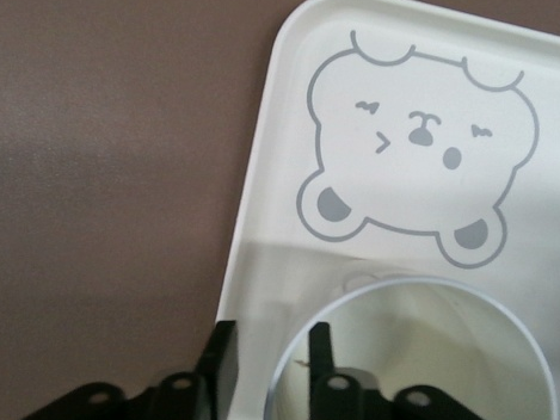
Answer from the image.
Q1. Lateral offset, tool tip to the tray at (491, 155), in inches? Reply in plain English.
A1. Measured left/right from the fingertips, the tray at (491, 155) sits 3.7 in to the right.

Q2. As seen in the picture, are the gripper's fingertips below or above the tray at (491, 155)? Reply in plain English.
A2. The gripper's fingertips appear below the tray at (491, 155) in the picture.

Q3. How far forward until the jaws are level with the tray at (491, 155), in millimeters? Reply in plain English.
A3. Ignoring sideways offset, the tray at (491, 155) is ahead of the fingertips along the tool axis by 46 mm.

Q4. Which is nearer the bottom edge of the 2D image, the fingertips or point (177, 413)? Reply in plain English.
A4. Point (177, 413) is nearer the bottom of the 2D image than the fingertips.

